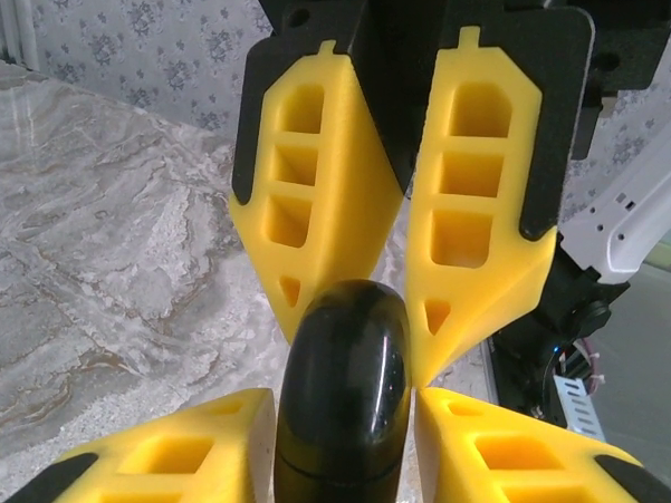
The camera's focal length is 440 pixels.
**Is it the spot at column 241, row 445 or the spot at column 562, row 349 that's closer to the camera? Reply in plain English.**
The spot at column 241, row 445, by the look of it.

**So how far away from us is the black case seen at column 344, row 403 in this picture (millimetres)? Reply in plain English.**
Estimated at 65 mm.

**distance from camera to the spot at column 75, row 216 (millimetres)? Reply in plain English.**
Maybe 448 mm.

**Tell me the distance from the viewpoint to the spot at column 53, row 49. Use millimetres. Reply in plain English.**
It's 673 mm away.

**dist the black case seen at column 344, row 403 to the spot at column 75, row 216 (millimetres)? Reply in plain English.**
Straight line: 472 mm.

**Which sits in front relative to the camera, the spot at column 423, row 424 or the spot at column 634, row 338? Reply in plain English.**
The nearer one is the spot at column 423, row 424.

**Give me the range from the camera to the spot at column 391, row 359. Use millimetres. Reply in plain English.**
Depth: 70 mm.

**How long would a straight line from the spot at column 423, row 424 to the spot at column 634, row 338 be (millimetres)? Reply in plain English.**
About 661 mm, straight-line.

